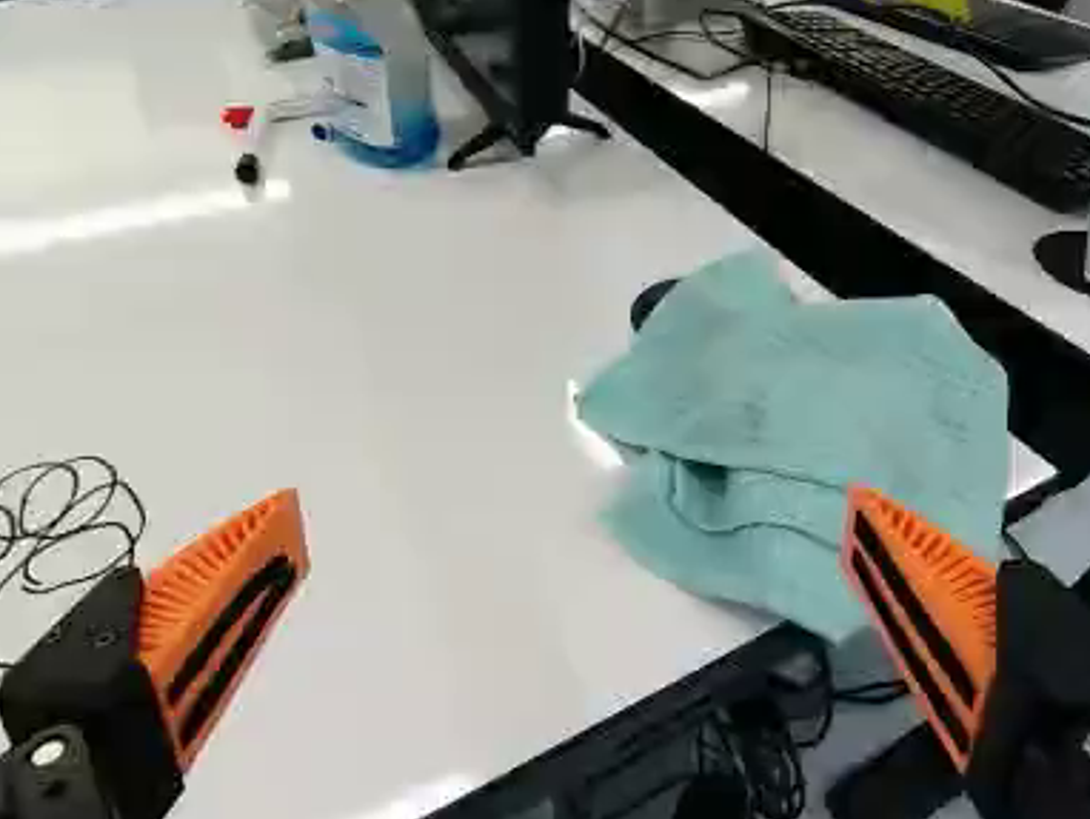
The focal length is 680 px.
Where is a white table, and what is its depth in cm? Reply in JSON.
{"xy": [226, 358], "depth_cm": 41.5}
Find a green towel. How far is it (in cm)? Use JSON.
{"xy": [814, 443], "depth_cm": 30.5}
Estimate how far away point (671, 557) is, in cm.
30.8
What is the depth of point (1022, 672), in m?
0.108
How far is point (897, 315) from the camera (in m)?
0.370
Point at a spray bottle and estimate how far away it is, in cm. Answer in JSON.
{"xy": [369, 41], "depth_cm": 52.2}
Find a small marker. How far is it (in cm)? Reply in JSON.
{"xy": [249, 149], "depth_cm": 59.7}
